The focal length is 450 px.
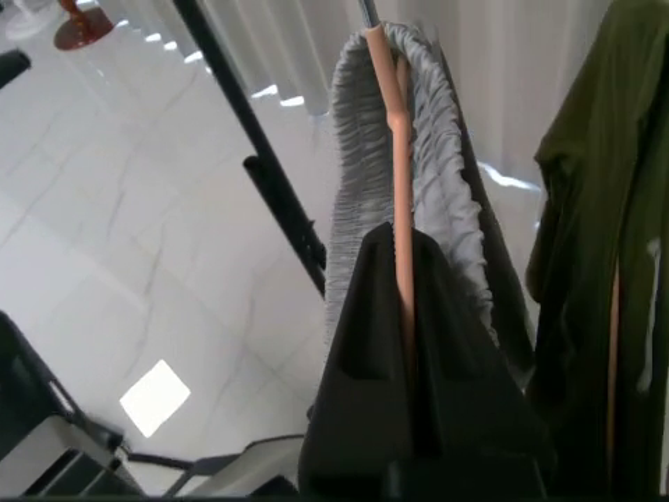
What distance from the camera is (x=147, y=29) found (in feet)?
7.73

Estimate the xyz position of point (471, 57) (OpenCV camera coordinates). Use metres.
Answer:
(0.350, -0.491, 1.121)

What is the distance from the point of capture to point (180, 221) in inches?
63.54

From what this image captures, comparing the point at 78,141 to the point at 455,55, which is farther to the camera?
the point at 78,141

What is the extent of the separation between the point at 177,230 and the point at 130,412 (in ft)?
2.01

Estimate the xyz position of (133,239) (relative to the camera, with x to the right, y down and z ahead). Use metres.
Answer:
(-0.704, -0.042, 1.618)

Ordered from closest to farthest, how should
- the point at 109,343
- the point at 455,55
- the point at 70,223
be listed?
the point at 455,55
the point at 109,343
the point at 70,223

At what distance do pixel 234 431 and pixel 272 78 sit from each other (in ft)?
4.13

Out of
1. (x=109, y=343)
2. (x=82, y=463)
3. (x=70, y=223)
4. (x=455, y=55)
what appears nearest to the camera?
(x=82, y=463)

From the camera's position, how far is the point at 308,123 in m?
1.72

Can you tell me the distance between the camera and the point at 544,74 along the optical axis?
987mm

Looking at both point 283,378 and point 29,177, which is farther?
point 29,177

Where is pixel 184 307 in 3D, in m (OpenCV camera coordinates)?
(-0.457, 0.173, 1.407)

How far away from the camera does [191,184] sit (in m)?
1.70

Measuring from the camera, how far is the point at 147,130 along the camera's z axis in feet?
6.40

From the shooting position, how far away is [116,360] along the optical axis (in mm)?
1360

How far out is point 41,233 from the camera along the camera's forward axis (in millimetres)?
1744

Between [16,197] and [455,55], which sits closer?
[455,55]

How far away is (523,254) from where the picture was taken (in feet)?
4.00

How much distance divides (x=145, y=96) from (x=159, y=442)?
1.55 metres

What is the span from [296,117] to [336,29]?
0.45 meters

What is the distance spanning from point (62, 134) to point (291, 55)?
1.23m

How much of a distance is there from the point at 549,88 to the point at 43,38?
2836 mm
